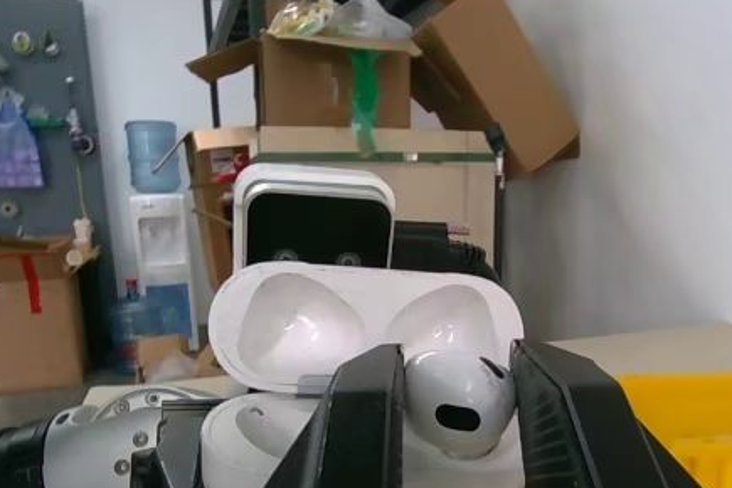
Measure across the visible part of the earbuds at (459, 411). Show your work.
Actual size ≈ 1.6 cm
Edge pixels: (459, 350), (459, 458)
Size in the image = 458 − 350 = 108 px
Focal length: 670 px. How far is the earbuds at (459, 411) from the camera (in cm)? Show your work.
Depth = focal length × actual size ÷ size in the image = 670 × 1.6 ÷ 108 = 9.9 cm
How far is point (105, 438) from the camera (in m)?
0.235
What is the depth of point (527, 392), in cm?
8.6
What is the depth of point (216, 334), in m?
0.122
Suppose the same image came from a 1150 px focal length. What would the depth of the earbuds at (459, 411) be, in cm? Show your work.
Depth = focal length × actual size ÷ size in the image = 1150 × 1.6 ÷ 108 = 17.0 cm
